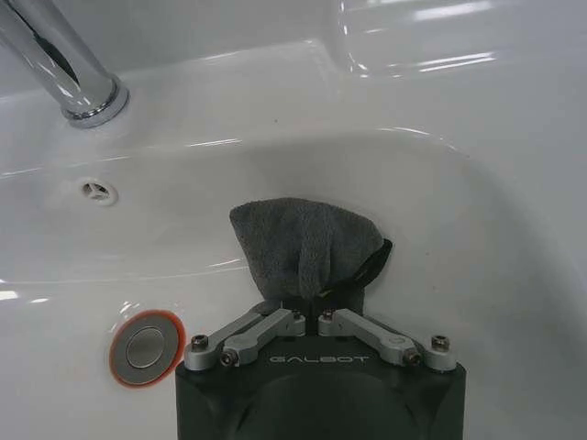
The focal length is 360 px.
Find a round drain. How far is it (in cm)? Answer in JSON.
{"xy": [148, 346], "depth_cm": 30.7}
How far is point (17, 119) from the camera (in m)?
0.288
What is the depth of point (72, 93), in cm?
24.9
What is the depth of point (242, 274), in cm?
31.2
